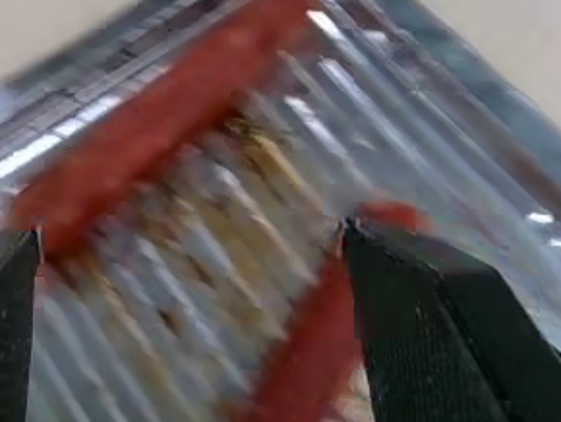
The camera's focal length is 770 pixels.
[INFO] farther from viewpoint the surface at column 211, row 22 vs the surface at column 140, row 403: the surface at column 211, row 22
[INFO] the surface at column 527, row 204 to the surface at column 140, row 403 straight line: 0.09 m
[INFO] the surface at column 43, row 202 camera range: 0.16 m
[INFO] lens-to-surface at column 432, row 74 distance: 0.18 m
